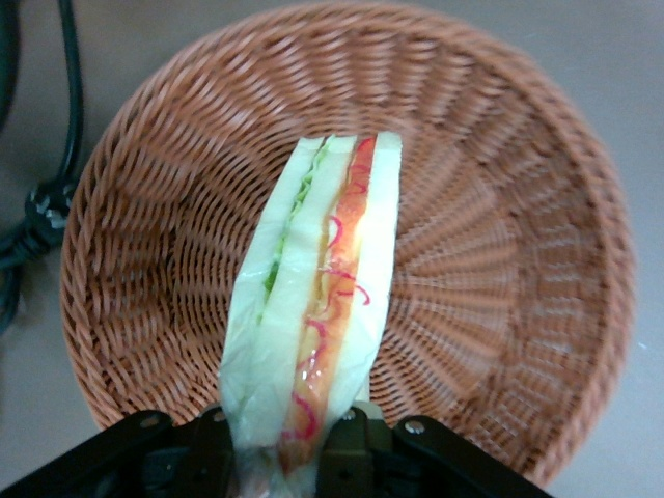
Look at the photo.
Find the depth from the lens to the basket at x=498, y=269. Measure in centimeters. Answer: 24.4 centimeters
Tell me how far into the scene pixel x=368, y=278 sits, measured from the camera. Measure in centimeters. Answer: 13.2 centimeters
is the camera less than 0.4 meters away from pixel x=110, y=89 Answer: Yep
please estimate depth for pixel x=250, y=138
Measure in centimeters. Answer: 23.9 centimeters
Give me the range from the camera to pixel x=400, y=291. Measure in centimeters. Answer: 24.4 centimeters
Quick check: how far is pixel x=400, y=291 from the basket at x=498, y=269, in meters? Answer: 0.061 meters
